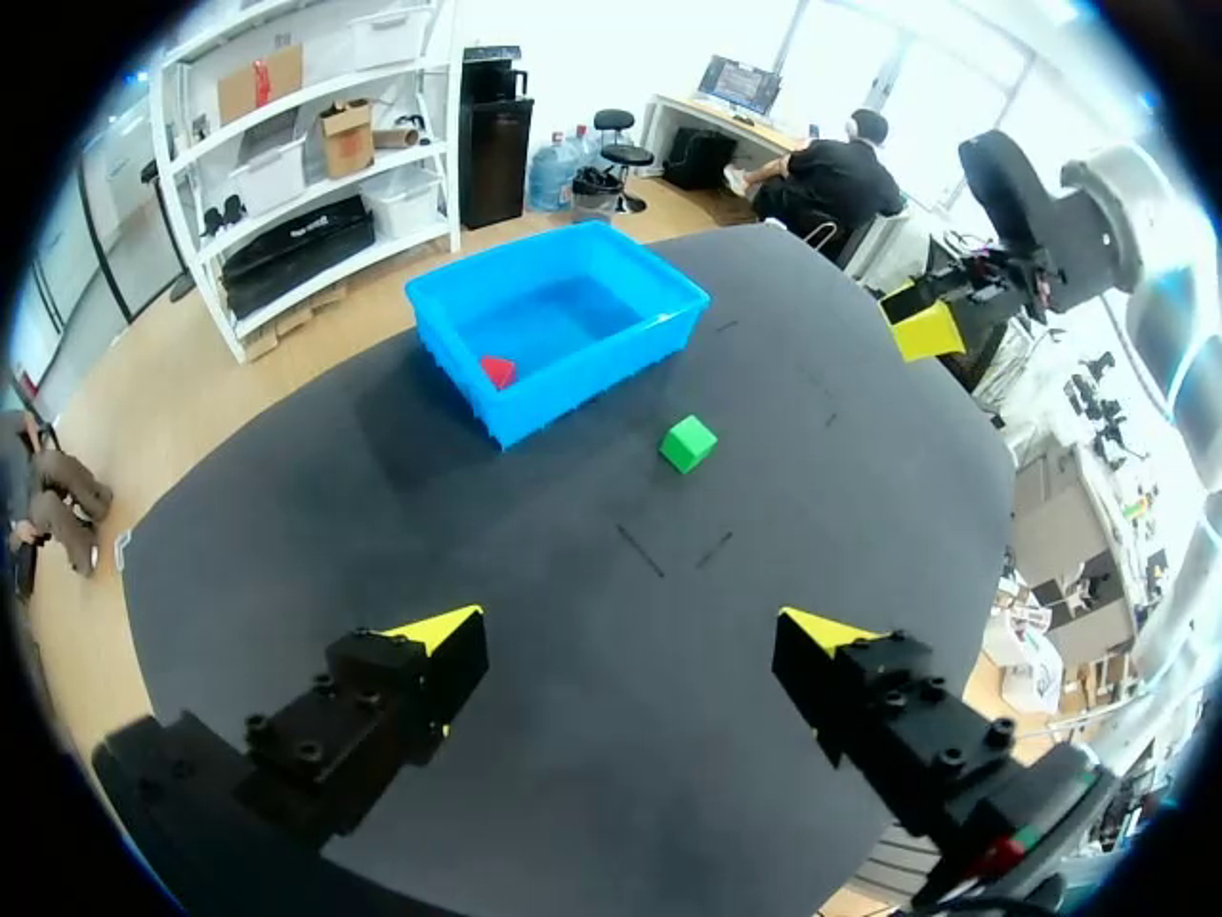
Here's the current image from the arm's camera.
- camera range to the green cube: 30.6 cm
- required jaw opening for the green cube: 4.1 cm
